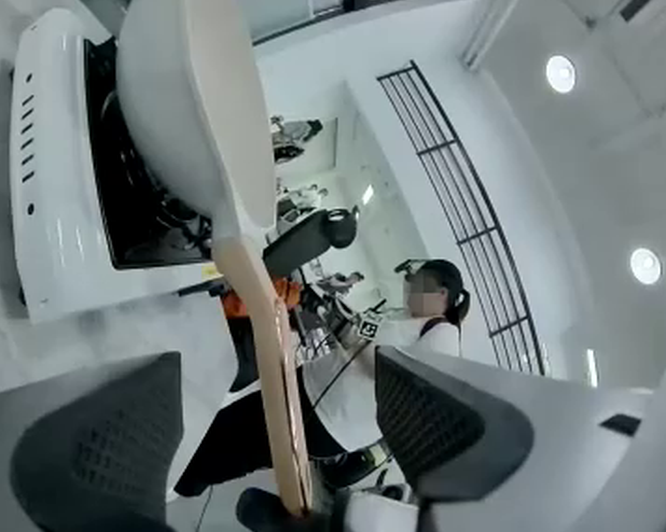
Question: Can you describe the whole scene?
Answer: The camera looks sideways into a bright, white-walled room, with two dark textured gripper fingers in the foreground and a light-coloured pan with a long tan handle between them and a white stove. Behind them, a person with dark tied-back hair, a white top and something worn on the forehead is near some equipment. A black metal railing runs along the wall, and more cluttered items can be seen farther back.

Question: How far would I have to move to get from the surface at (321, 180) to the pan @ (183, 73) in a straight line?
Answer: 7.07m

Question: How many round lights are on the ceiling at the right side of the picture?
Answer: Two round lights

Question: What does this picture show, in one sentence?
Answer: A tilted wide-angle view from a gripper shows a pale pan with a wood-coloured handle by a white and black stove, with a person in a white top in the background.

